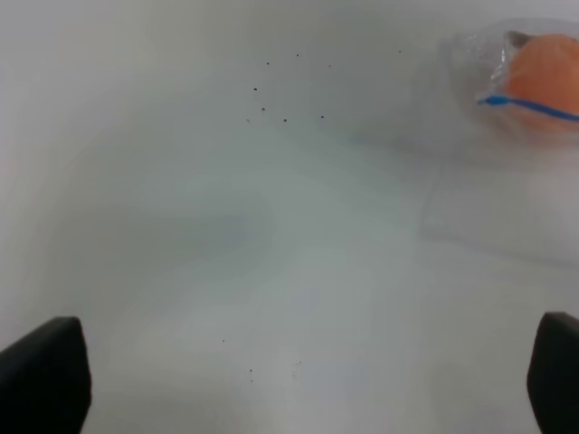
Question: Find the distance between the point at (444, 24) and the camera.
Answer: 53.8 cm

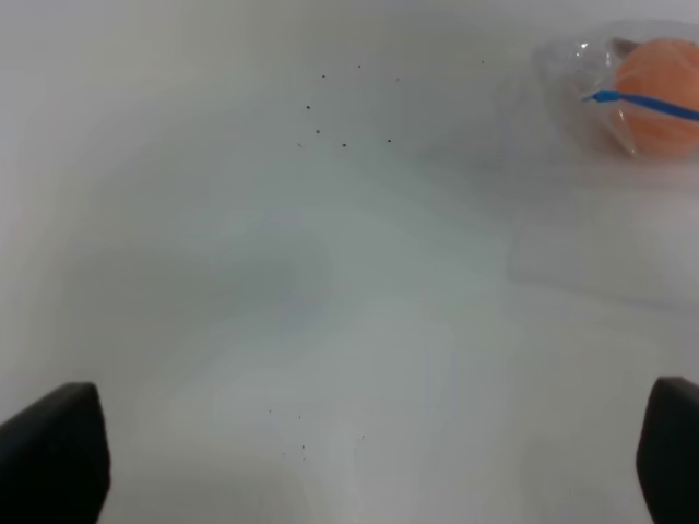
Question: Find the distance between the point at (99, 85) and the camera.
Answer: 51.4 cm

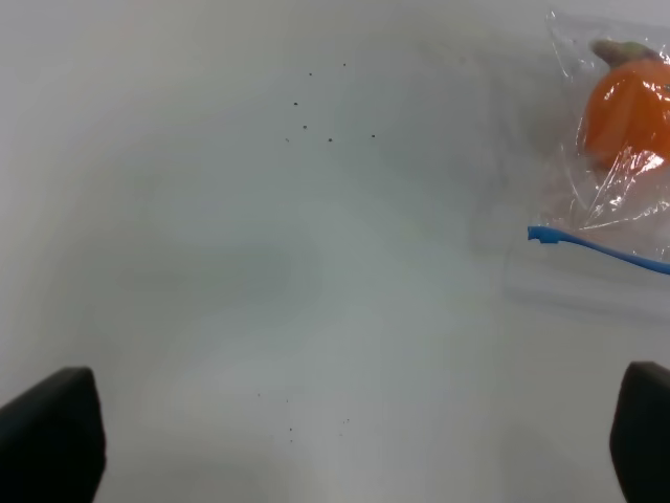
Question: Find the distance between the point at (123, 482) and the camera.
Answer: 34.8 cm

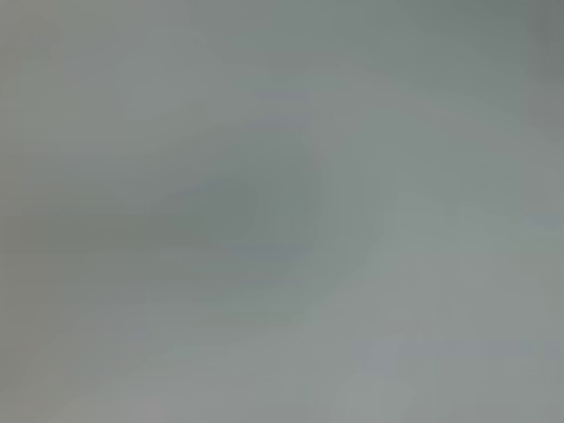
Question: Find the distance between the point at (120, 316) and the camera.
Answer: 40.2 cm

